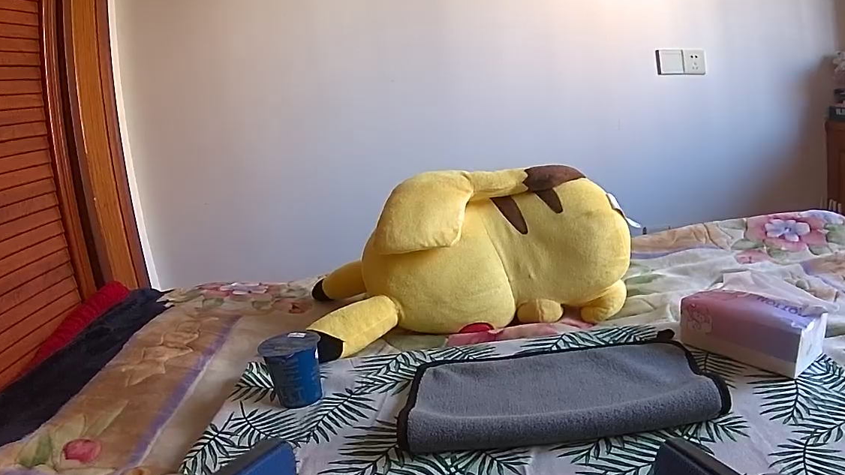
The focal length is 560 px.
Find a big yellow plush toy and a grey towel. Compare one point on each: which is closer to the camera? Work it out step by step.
Big yellow plush toy: at (463, 246), depth ≈ 74.7 cm
Grey towel: at (563, 392), depth ≈ 53.5 cm
Depths: 53.5 < 74.7
Closer: grey towel
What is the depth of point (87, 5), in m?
1.326
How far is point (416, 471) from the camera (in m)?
0.440
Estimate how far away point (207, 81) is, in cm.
159.6
